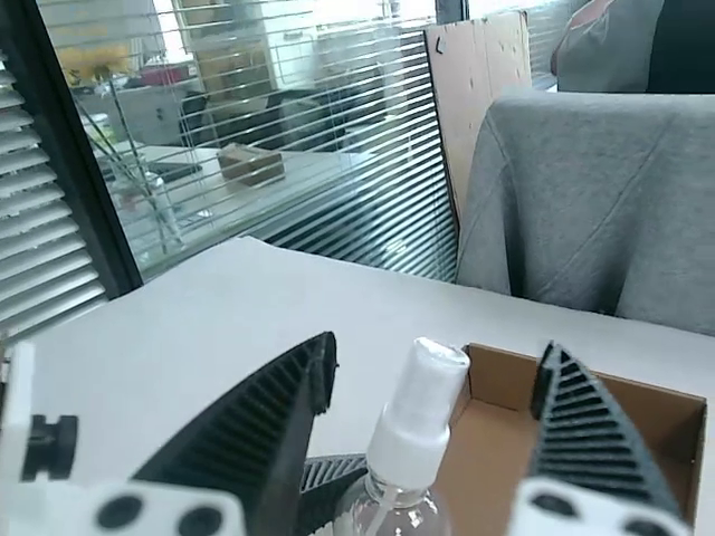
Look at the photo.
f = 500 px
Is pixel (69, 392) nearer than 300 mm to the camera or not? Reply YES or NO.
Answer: NO.
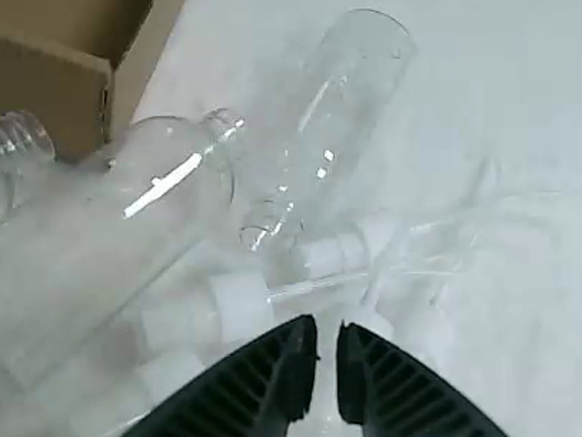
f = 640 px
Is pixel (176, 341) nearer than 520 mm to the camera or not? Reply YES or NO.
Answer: YES.
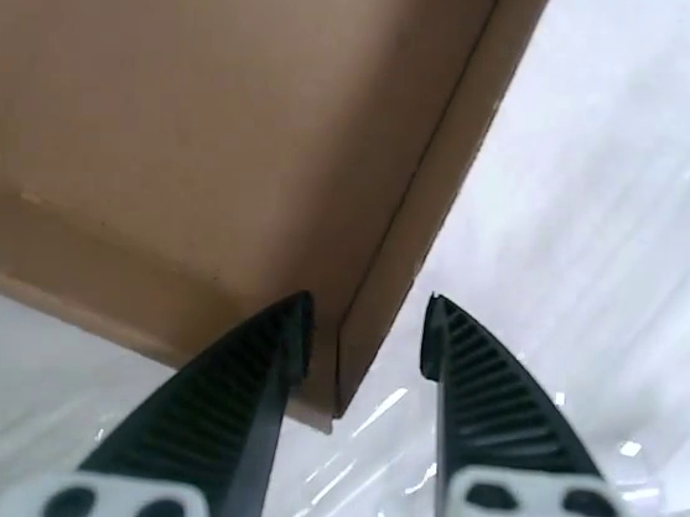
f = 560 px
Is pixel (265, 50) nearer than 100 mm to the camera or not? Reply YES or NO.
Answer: NO.
